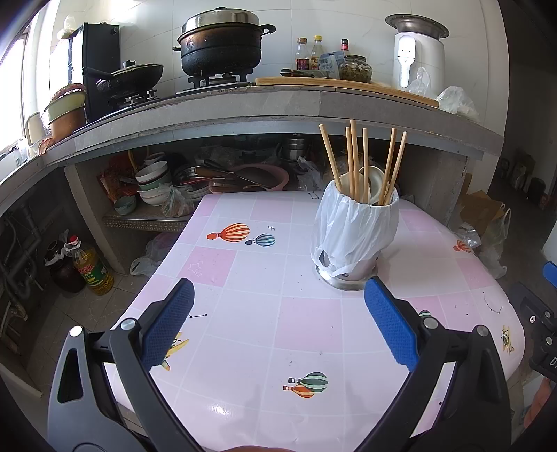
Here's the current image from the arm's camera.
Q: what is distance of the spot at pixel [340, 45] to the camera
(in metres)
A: About 0.676 metres.
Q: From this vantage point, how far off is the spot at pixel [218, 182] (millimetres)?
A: Roughly 688 millimetres.
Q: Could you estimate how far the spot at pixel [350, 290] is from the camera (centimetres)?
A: That's 33.7 centimetres.
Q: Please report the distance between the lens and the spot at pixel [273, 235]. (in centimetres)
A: Somewhere near 45.9 centimetres.
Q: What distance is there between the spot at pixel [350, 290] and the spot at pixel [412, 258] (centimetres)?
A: 17.4 centimetres
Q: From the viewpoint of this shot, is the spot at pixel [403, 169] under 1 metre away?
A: yes
